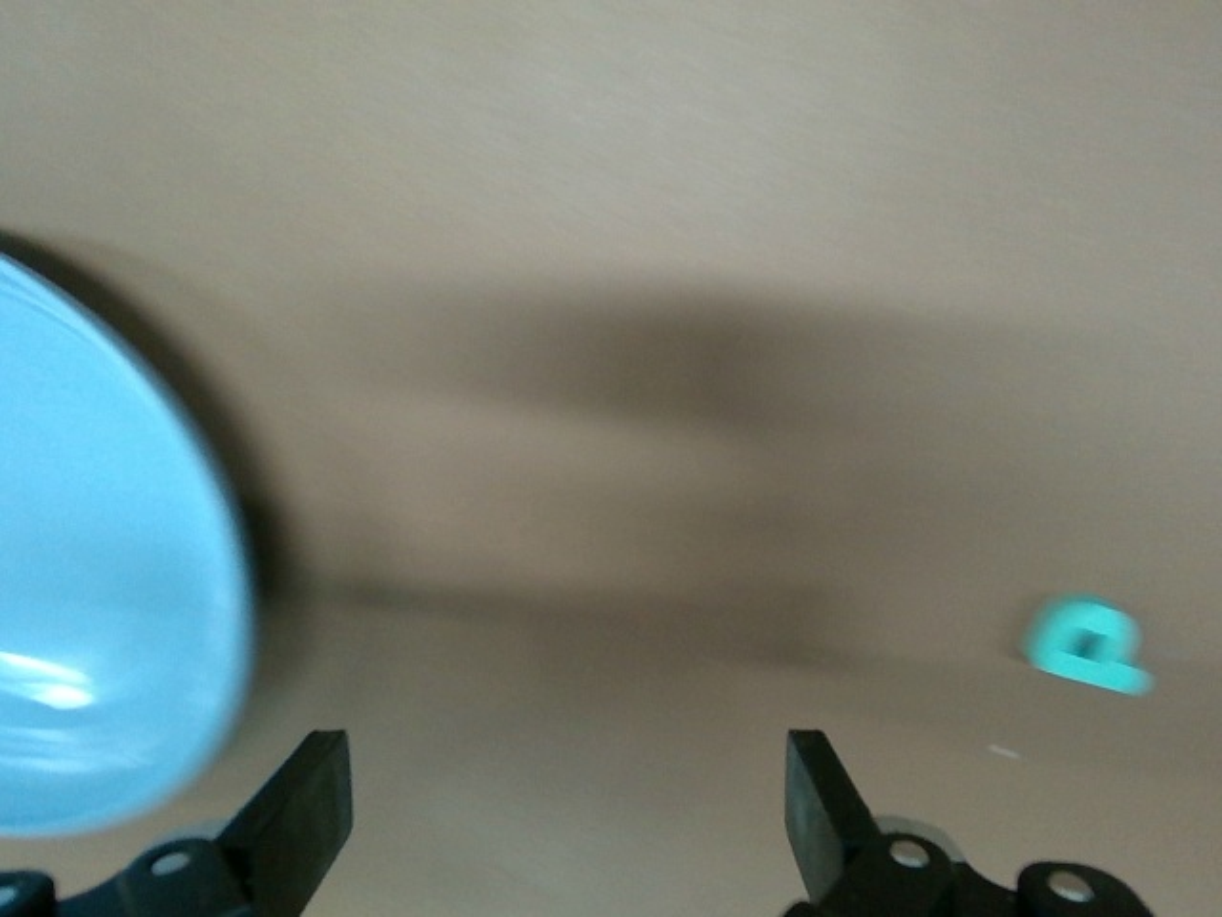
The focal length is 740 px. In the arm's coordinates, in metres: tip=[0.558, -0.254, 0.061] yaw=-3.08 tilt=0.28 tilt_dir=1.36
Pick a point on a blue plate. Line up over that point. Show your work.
Blue plate: pixel (125, 577)
Going straight down, the gripper lands at: (599, 591)
Error right in the image ≈ -0.148 m
Error up in the image ≈ 0.006 m
Image right, in the arm's axes = (cos(yaw), sin(yaw)) = (cos(-3.08), sin(-3.08)) = (-0.998, -0.062)
Image up, in the arm's axes = (-sin(yaw), cos(yaw)) = (0.062, -0.998)
Move = error right * image right + error up * image up = -0.148 * (-0.998, -0.062) + 0.006 * (0.062, -0.998) = (0.148, 0.003) m
New position = tip + move = (0.558, -0.254) + (0.148, 0.003) = (0.706, -0.251) m
Length of the move = sqrt(0.148^2 + 0.003^2) = 0.148 m
Already lined up (within 0.02 m)? 0.148 >= 0.02, so no
